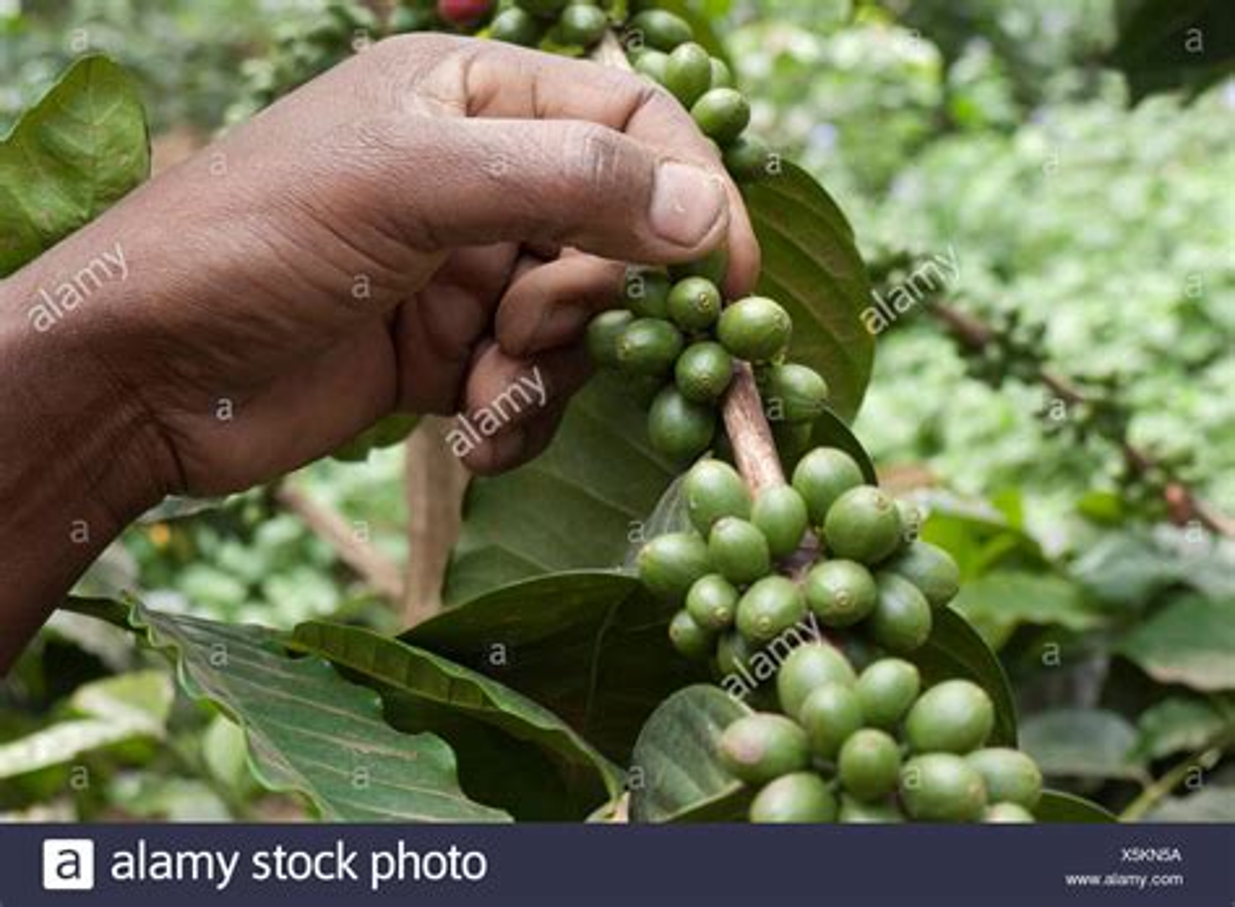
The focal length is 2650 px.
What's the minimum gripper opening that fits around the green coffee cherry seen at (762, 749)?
About 1.1 cm.

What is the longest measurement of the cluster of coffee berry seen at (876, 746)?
Estimated 5.1 cm.

